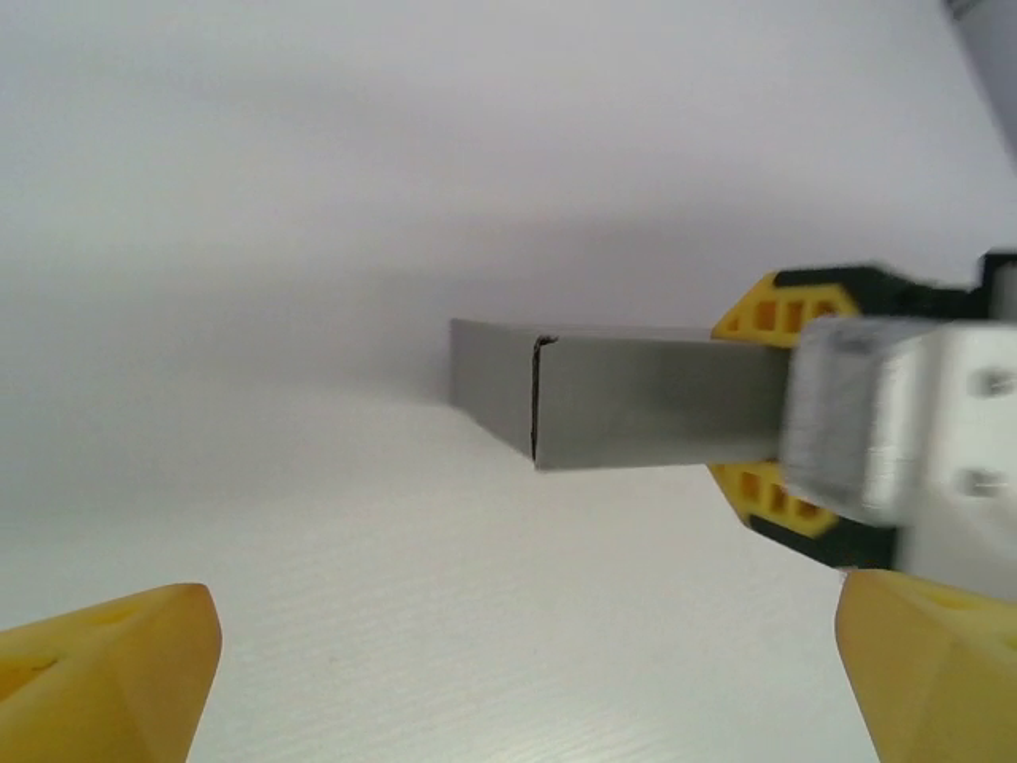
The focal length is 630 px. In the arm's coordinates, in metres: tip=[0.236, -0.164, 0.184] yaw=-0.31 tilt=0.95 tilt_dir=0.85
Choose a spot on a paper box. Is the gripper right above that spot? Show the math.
Paper box: pixel (622, 398)
Spot straight below the gripper: (297, 624)
Offset right in the picture ≈ 0.054 m
Offset up in the picture ≈ 0.056 m
Picture right, in the arm's axes = (cos(yaw), sin(yaw)) = (cos(-0.31), sin(-0.31)) = (0.952, -0.305)
Picture up, in the arm's axes = (-sin(yaw), cos(yaw)) = (0.305, 0.952)
Move = offset right * picture right + offset up * picture up = 0.054 * (0.952, -0.305) + 0.056 * (0.305, 0.952) = (0.068, 0.037) m
New position = tip + move = (0.236, -0.164) + (0.068, 0.037) = (0.304, -0.127) m
Length of the move = sqrt(0.068^2 + 0.037^2) = 0.077 m
Lined up (within 0.02 m)? 0.077 >= 0.02, so no
